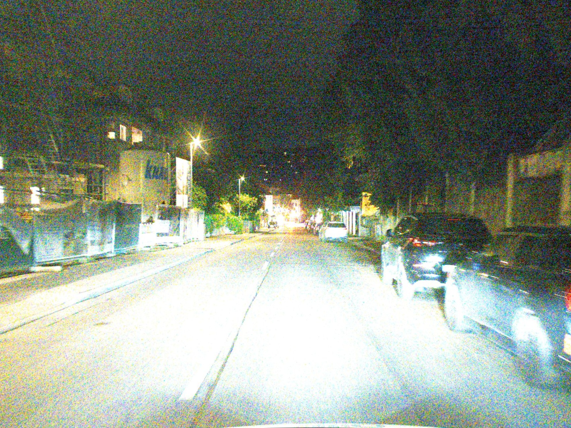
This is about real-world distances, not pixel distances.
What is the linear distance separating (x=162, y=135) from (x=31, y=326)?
4656 cm

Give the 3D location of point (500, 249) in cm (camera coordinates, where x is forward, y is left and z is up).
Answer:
(666, -251, -40)

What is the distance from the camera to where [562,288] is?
501 centimetres

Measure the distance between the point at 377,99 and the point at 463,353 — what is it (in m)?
18.2

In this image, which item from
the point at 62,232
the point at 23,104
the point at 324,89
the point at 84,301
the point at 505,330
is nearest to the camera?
the point at 505,330

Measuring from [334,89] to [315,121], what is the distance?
22.6ft

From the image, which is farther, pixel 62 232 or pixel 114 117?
pixel 114 117

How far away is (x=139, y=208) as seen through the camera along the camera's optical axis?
24747 mm

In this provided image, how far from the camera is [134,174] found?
29315 millimetres

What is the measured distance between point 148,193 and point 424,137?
15.7m

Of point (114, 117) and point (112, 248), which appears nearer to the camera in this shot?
point (112, 248)

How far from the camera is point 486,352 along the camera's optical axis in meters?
6.55

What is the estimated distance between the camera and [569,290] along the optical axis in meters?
4.92

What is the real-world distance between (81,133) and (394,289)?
84.5ft

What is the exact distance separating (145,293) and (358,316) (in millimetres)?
5268

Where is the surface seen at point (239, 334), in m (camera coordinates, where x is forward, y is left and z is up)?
(7.51, 0.59, -1.49)

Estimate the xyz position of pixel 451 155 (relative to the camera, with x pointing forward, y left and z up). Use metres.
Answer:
(19.42, -5.67, 1.90)

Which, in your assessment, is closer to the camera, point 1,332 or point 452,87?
point 1,332

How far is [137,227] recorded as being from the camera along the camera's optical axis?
24526 mm

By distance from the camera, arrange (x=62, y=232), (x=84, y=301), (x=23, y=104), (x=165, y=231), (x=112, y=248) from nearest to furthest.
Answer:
1. (x=84, y=301)
2. (x=62, y=232)
3. (x=112, y=248)
4. (x=23, y=104)
5. (x=165, y=231)

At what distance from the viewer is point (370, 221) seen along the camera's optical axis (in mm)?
49814

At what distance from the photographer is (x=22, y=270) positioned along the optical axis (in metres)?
14.7

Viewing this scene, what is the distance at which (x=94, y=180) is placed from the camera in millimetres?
38337
